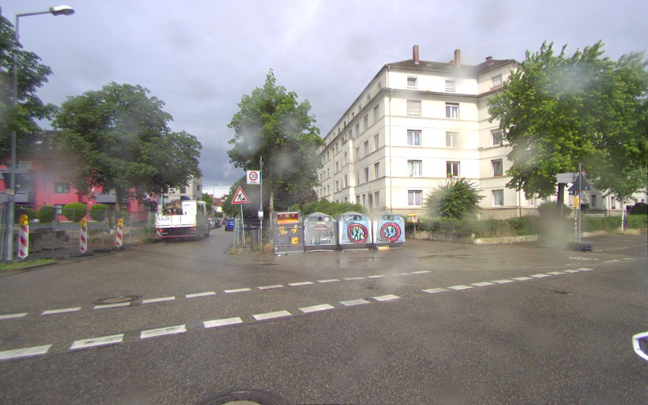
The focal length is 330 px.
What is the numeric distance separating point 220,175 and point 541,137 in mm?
16520

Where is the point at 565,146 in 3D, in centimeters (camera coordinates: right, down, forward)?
(1235, -291, 1718)

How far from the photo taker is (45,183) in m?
43.2

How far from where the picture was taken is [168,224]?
22.3m

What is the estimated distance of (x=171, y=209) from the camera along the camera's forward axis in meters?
23.1

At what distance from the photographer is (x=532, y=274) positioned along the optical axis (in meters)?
7.69

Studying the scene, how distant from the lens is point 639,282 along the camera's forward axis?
7.01m

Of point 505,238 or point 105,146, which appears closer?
point 505,238

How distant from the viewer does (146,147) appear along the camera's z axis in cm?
2103

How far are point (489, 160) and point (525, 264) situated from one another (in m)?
28.5

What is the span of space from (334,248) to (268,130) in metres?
5.73

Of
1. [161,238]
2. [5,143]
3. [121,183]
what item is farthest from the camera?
[161,238]

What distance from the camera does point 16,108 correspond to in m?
10.3

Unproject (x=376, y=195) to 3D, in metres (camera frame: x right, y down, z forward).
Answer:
(5.50, -1.01, 36.41)

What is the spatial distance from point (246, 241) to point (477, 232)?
12.9 metres

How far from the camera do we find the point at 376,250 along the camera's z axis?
47.1 ft

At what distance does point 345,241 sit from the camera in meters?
14.4

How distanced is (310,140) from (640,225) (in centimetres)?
3375

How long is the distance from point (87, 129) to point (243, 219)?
1123cm

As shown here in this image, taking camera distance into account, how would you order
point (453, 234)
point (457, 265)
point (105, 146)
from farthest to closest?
point (105, 146)
point (453, 234)
point (457, 265)

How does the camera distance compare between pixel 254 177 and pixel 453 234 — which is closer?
pixel 254 177

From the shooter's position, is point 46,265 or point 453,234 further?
point 453,234

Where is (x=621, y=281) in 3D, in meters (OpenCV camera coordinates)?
(5.97, 1.50, 6.74)
